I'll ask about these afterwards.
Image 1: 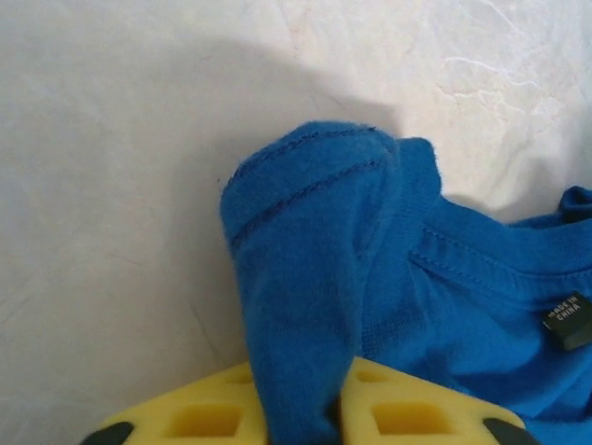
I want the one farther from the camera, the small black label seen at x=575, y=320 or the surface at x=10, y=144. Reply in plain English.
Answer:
The small black label seen at x=575, y=320 is the farther one.
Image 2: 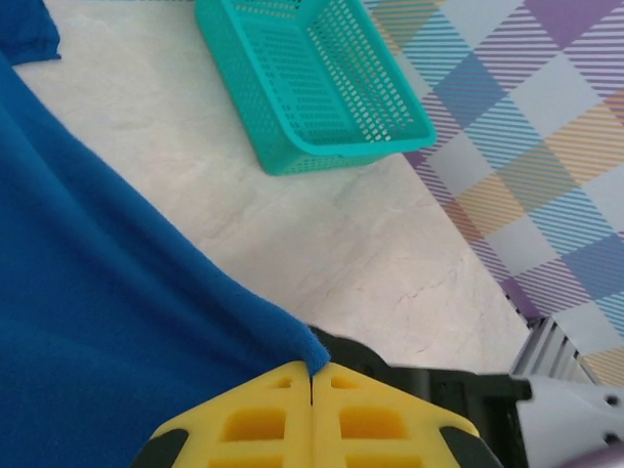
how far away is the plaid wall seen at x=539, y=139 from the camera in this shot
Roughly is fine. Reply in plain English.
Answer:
Around 61 cm.
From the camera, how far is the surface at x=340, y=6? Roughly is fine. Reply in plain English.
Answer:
Approximately 63 cm.
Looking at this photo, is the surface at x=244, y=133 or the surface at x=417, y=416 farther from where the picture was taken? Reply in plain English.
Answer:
The surface at x=244, y=133 is the more distant one.
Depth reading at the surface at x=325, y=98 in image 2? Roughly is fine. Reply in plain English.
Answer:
It's roughly 63 cm from the lens.
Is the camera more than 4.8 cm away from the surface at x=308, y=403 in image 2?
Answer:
yes
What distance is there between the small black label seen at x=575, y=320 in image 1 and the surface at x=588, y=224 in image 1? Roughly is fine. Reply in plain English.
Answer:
3 cm or so.
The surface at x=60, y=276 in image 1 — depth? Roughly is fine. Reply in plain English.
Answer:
Looks like 7 cm.
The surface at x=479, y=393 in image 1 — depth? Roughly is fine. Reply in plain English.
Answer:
Somewhere near 11 cm.
